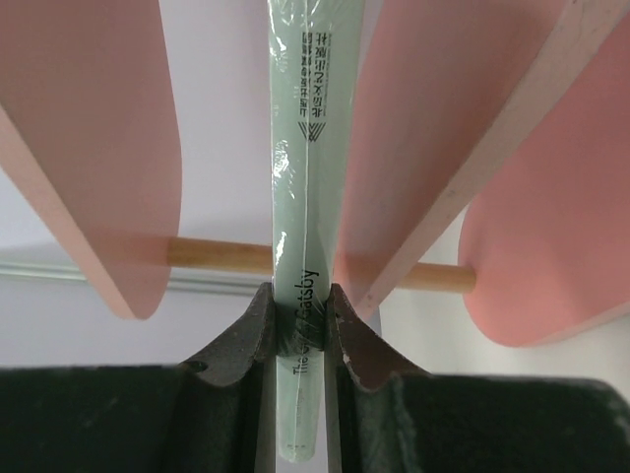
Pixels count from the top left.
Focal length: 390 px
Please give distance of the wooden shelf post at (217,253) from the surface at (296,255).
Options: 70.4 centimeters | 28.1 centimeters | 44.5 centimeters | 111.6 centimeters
28.1 centimeters
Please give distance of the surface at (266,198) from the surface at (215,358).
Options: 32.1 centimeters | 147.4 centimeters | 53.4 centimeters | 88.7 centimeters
53.4 centimeters
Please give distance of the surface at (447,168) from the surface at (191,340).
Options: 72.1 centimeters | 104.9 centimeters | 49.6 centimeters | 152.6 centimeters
72.1 centimeters
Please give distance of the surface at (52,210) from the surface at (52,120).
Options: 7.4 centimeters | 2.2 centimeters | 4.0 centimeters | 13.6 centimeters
4.0 centimeters
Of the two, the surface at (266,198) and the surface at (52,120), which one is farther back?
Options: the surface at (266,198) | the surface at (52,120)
the surface at (266,198)
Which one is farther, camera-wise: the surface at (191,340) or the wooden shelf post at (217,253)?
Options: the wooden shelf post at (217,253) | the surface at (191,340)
the surface at (191,340)
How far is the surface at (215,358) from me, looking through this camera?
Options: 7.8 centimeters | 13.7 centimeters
7.8 centimeters
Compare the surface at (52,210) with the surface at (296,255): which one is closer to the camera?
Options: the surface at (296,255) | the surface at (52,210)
the surface at (296,255)
